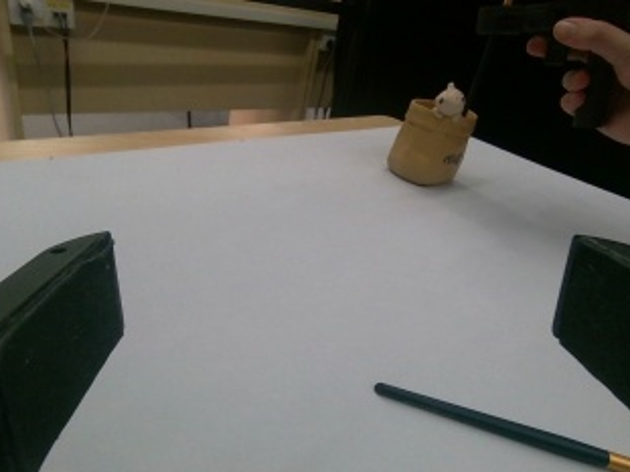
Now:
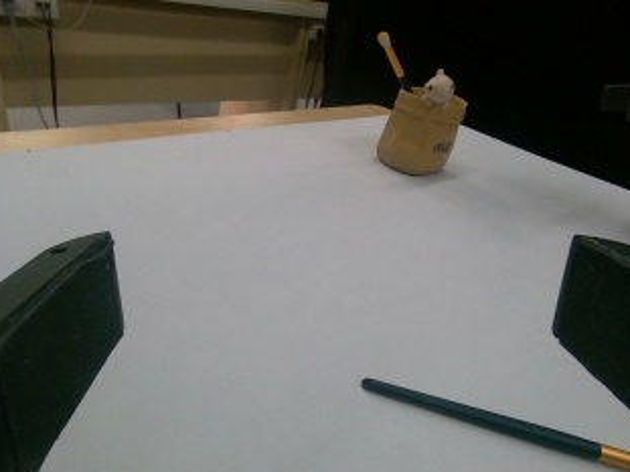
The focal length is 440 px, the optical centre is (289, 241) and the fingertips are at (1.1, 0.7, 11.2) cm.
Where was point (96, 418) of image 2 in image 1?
[97, 418]
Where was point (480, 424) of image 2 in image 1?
[490, 430]
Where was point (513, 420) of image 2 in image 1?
[522, 426]
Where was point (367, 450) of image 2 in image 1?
[379, 452]
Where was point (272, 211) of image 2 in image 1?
[285, 219]
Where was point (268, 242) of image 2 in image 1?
[280, 248]
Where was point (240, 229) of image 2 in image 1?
[253, 236]
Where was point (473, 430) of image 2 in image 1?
[483, 435]
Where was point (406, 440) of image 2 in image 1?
[417, 443]
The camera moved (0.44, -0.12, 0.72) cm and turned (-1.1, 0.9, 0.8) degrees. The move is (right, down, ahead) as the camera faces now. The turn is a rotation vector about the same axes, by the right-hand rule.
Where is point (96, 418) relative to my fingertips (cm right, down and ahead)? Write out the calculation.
Same point in image 1: (97, 418)
Lens distortion: too large to triangulate
Estimated depth ≈ 17.5 cm
Right of the camera = (x − centre x) × depth / focal length = (96 − 289) × 17.5 / 440 = -7.7 cm
Down from the camera = (y − centre y) × depth / focal length = (418 − 241) × 17.5 / 440 = 7.0 cm
Offset = (right, down, depth) − fingertips = (-7.7, 7.0, 17.5) − (1.1, 0.7, 11.2) = (-8.8, 6.3, 6.3) cm
Between the fingers? no
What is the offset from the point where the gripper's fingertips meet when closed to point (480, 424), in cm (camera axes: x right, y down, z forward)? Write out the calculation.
Same point in image 1: (490, 430)
Lens distortion: small
With the camera's turn undone = (490, 430) rotated by (1.1, -0.9, -0.8) degrees = (483, 416)
Parallax in y = 416 − 424 = -8 px, too small to triangulate
Estimated depth ≈ 20.2 cm
Right of the camera = (x − centre x) × depth / focal length = (480 − 289) × 20.2 / 440 = 8.8 cm
Down from the camera = (y − centre y) × depth / focal length = (424 − 241) × 20.2 / 440 = 8.4 cm
Offset = (right, down, depth) − fingertips = (8.8, 8.4, 20.2) − (1.1, 0.7, 11.2) = (7.7, 7.7, 9.0) cm
Between the fingers? no
